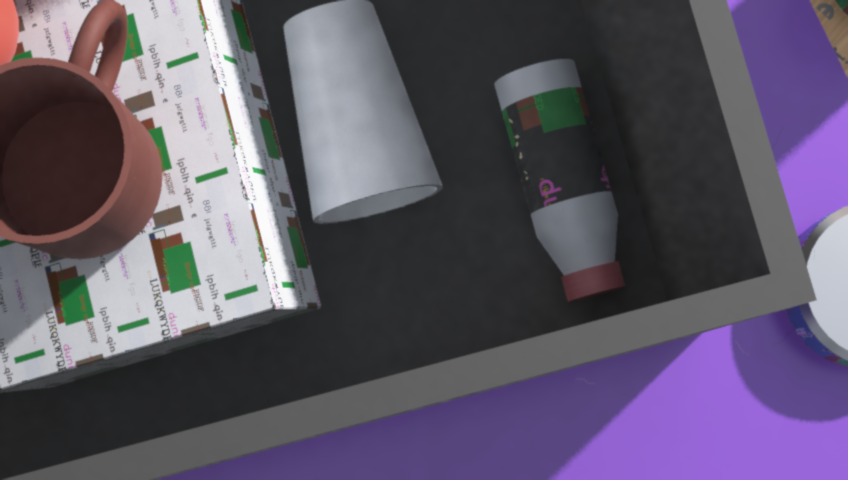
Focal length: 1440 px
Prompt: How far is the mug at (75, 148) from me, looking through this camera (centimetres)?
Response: Approximately 66.2 centimeters.

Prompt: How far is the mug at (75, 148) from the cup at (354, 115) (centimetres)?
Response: Approximately 13.3 centimeters.

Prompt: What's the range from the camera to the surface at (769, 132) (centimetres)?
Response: Approximately 76.5 centimeters.

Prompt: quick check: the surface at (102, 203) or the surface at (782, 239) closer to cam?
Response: The surface at (782, 239).

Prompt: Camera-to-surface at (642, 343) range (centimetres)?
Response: Approximately 53.2 centimeters.

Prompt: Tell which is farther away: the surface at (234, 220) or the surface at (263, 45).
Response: The surface at (263, 45).

